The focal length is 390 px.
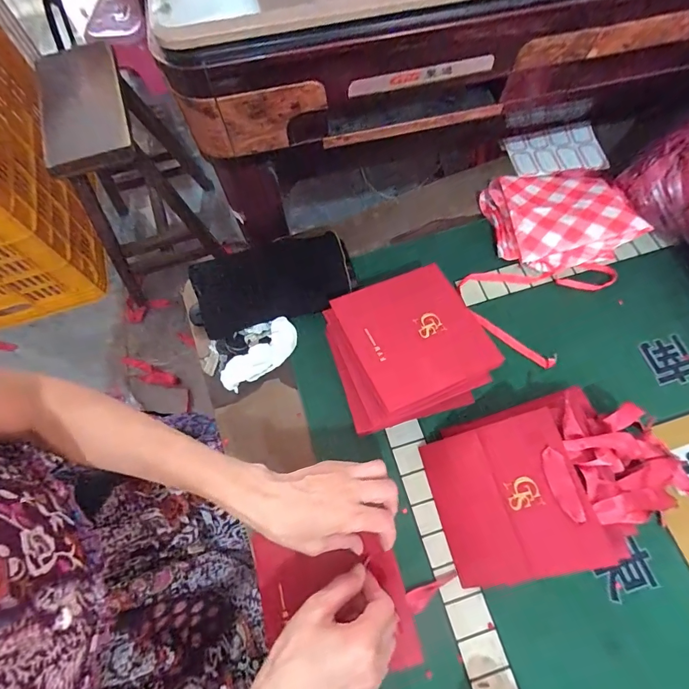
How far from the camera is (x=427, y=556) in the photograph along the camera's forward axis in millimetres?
398

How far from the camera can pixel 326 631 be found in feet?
1.015

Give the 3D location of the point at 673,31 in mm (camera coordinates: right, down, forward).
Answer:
(334, -318, 398)

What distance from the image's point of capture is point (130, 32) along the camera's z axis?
46.67 inches

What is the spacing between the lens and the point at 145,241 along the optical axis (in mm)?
951

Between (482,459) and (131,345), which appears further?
(131,345)

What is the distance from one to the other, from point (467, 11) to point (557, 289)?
0.320m

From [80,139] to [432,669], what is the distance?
123.5 centimetres

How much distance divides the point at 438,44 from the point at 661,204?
0.340m

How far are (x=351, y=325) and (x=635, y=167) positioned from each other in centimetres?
41.2

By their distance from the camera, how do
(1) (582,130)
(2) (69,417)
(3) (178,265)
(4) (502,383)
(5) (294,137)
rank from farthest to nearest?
(3) (178,265), (1) (582,130), (4) (502,383), (5) (294,137), (2) (69,417)

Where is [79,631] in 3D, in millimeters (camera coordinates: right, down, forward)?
(-190, 207, 282)

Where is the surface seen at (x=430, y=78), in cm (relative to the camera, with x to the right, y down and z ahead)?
(8.5, -26.3, 38.9)

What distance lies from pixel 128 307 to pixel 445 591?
3.339 feet

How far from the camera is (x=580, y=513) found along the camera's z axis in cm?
34.8

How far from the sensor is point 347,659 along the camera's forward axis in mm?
296

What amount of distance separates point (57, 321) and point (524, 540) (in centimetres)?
119.9

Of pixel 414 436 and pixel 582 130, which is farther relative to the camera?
pixel 582 130

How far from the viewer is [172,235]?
0.944 meters

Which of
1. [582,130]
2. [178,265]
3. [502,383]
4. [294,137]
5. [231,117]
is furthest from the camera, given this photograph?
[178,265]

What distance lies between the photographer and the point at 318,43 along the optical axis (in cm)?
33.2

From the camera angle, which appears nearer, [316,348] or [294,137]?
[294,137]

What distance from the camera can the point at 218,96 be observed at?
1.150ft
